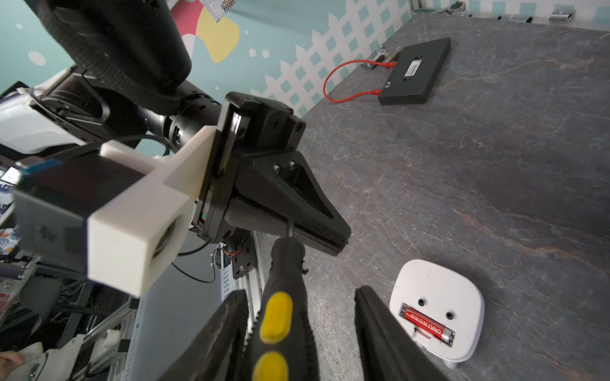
Relative to my fingers, the battery at (x=410, y=314) is on my right.
In the wrist camera frame, the gripper points at the battery at (x=410, y=314) by going down.
Measured along the approach axis, the fingertips are short of the battery at (x=410, y=314) by 10.9 centimetres.
